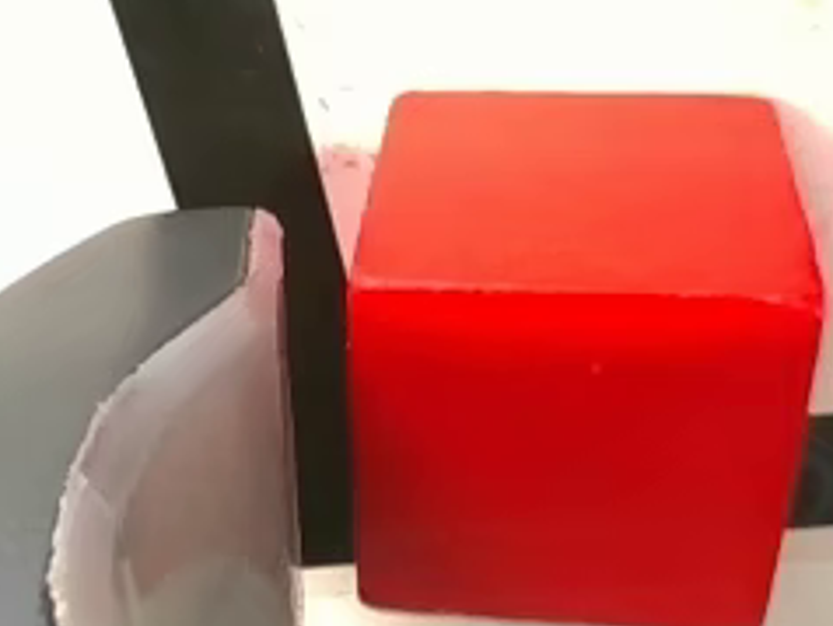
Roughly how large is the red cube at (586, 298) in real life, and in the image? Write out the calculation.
Actual size ≈ 5.4 cm
Edges: (586, 96), (586, 620)
Size in the image = 620 - 96 = 524 px
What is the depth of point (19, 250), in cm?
17.2
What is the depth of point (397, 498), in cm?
13.0
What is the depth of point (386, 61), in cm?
14.9
